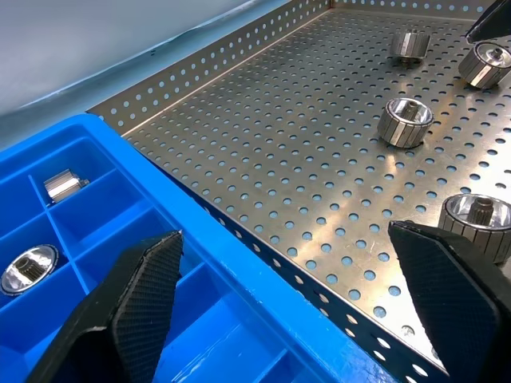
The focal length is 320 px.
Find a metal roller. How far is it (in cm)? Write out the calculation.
Position in the image: (405, 123)
Edge pixels: (383, 111), (426, 133)
Apparent span = sqrt((426 - 383)**2 + (133 - 111)**2) = 48 px
Physical span ~ 4.3 cm
Distance from the camera = focal length * physical span / apparent span = 320 * 4.3 / 48 = 28.7 cm
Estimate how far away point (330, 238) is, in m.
0.249
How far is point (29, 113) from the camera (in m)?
0.485
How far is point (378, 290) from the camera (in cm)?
21.2
